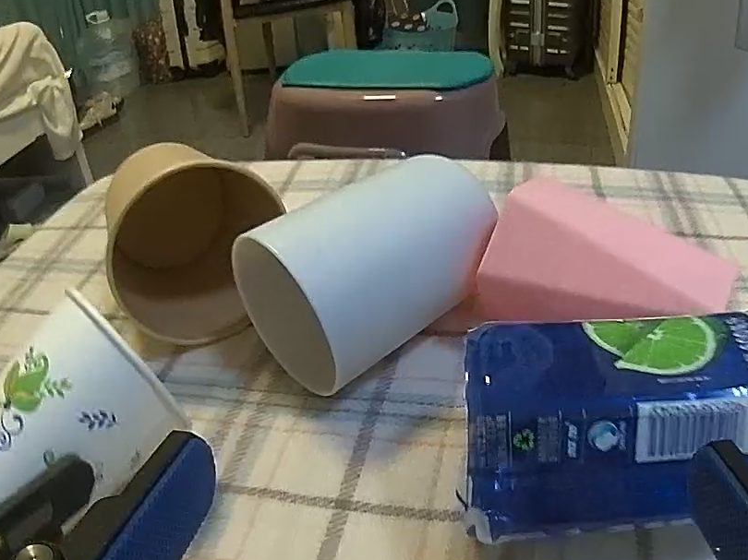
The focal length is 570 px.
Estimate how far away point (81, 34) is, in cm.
218.9
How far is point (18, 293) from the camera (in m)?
0.284
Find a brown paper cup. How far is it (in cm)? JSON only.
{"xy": [179, 207], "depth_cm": 25.9}
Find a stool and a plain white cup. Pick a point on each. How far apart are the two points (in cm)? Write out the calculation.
Stool: pixel (339, 102), depth ~ 69.9 cm
Plain white cup: pixel (343, 277), depth ~ 19.5 cm
Difference across the image ~ 24.7 cm
Depth difference = 69.9 - 19.5 = 50.4 cm
Distance = sqrt(difference across the image**2 + depth difference**2) = sqrt(24.7**2 + 50.4**2) = 56.1 cm
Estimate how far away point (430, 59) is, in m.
0.793
